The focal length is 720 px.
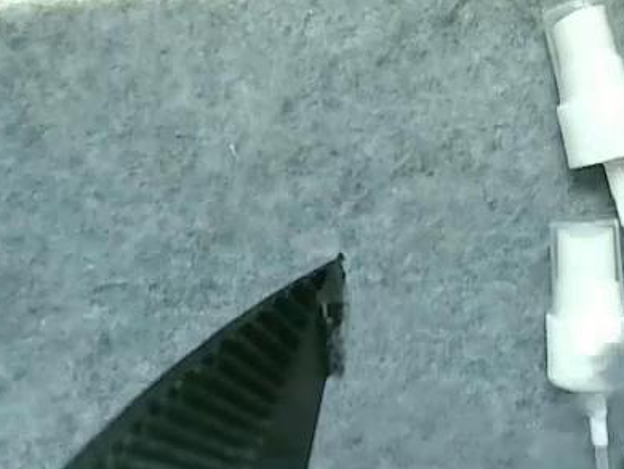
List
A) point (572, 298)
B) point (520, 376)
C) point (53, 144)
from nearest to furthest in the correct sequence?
point (572, 298) < point (520, 376) < point (53, 144)

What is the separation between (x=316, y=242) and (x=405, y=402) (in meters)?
0.052

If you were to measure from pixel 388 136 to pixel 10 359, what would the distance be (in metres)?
0.133

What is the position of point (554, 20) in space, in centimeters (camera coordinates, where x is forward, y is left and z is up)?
(18.9, -6.6, 5.8)

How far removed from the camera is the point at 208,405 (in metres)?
0.102

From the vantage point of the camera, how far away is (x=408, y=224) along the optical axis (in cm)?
20.2

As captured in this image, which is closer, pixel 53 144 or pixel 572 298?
pixel 572 298

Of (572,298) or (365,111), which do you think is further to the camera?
(365,111)

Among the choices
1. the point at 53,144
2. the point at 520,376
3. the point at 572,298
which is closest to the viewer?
the point at 572,298

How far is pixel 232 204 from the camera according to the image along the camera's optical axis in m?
0.212

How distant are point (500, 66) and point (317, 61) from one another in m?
0.051

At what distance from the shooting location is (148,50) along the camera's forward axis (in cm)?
21.2

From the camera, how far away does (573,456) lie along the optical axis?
0.200 metres

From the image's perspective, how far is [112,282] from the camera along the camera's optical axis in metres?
0.221

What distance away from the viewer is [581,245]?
0.179m

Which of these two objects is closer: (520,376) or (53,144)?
(520,376)

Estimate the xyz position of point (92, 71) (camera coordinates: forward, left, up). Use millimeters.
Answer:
(216, 65, 48)

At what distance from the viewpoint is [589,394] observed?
19.8 centimetres

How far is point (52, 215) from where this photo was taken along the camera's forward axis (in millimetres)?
223

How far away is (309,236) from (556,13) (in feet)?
0.302

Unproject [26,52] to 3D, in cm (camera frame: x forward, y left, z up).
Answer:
(22.0, 8.5, 5.5)

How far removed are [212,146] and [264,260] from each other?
3.6 cm

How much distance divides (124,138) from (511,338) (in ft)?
0.411
